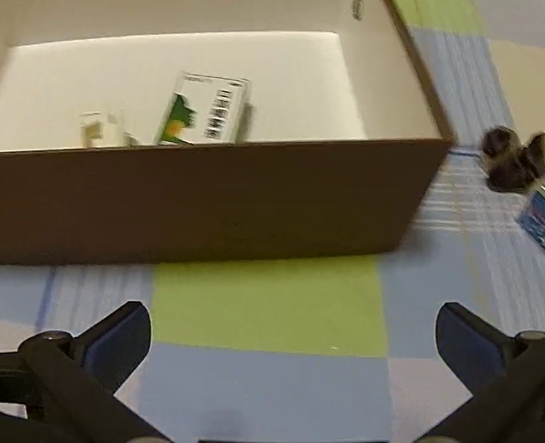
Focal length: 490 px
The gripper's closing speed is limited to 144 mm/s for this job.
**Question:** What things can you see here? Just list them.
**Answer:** Open box, small packets, patchwork cloth, dark brown objects, gripper fingers

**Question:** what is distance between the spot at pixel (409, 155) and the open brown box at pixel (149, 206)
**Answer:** They're about 13.2 cm apart.

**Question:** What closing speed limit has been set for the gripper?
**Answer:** The gripper's closing speed is limited to 144 mm/s.

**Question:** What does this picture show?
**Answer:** It shows a gripper's view of an open brown box with small items inside, resting on a colourful patchwork cloth.

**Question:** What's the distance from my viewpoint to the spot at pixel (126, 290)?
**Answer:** 29.4 cm.

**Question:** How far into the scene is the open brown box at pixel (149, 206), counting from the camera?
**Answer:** Depth: 24.6 cm.

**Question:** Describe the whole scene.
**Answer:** An open box, brown outside and white inside, sits on a patchwork cloth with blue, green and pale patches. Inside it are a small white packet with a green and yellow picture and another small pale item. Dark gripper fingers show at the lower left and right, and some dark brown objects and part of a blue item lie at the right edge.

